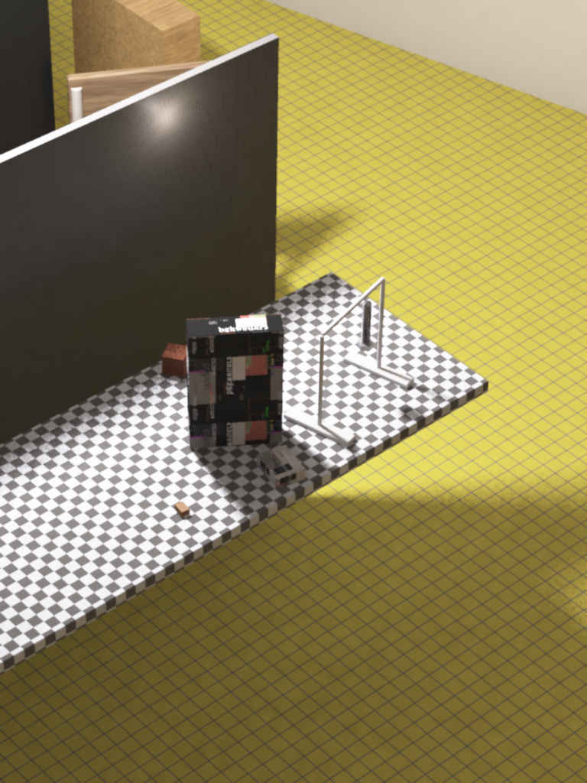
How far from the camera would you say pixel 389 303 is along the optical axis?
22.098ft

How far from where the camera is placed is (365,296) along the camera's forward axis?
4.98 m

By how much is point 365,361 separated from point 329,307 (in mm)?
215

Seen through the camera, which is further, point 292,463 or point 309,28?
point 309,28

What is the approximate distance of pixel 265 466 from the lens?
16.113ft

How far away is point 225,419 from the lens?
4.95 meters

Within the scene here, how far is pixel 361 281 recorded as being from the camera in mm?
6813

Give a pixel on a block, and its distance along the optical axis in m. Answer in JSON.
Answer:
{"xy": [174, 360], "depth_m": 5.137}

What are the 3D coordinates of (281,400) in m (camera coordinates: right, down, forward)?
(-0.024, 0.018, 4.931)

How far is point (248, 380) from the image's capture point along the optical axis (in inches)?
192.42

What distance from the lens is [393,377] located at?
5.15 metres

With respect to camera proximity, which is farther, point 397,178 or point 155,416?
point 397,178

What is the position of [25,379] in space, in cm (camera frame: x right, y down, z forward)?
(-57.8, -2.6, 525.2)

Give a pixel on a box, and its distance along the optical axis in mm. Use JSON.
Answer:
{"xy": [280, 466], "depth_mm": 4907}

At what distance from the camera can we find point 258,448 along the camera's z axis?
4.99m

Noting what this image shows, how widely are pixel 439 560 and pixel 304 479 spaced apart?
3.661 feet

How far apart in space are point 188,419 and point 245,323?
26.9 centimetres

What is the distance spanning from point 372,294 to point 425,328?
0.675 feet
